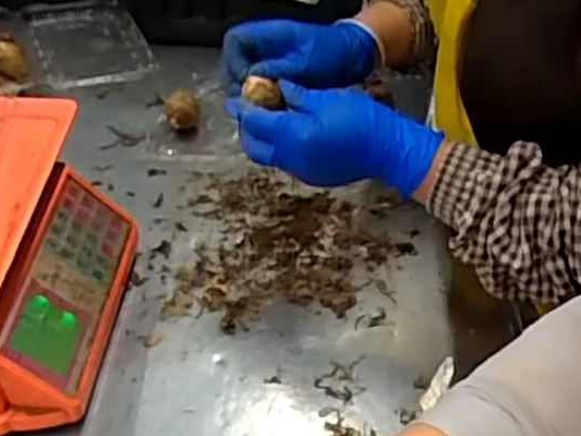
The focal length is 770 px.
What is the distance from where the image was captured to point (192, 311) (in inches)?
27.13

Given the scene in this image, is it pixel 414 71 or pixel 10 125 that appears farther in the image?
pixel 414 71

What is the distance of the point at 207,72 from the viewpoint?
976 mm

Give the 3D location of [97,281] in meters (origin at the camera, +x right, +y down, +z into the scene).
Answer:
(-0.163, 0.054, 0.658)

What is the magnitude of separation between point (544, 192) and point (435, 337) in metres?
0.197

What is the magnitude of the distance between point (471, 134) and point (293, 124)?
0.466 feet

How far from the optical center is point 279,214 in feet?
2.556

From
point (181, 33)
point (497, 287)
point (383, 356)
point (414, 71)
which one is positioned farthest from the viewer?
point (181, 33)

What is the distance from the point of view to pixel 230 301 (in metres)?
0.695

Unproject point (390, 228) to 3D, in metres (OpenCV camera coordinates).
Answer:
(0.102, 0.011, 0.773)

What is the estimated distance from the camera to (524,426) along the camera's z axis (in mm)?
353

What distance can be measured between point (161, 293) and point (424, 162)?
276 mm

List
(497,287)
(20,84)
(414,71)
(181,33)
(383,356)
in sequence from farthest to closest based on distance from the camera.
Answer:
(181,33), (20,84), (414,71), (383,356), (497,287)

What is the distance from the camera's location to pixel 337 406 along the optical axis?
61.7 centimetres

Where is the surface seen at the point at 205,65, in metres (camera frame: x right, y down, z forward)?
(-0.108, -0.193, 0.990)

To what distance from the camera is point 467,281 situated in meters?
0.724

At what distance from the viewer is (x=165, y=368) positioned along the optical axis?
2.101 feet

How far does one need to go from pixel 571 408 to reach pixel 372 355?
1.007 feet

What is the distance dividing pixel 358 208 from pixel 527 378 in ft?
1.396

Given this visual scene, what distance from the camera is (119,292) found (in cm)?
68.9

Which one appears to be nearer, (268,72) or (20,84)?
(268,72)

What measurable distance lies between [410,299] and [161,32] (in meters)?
0.544
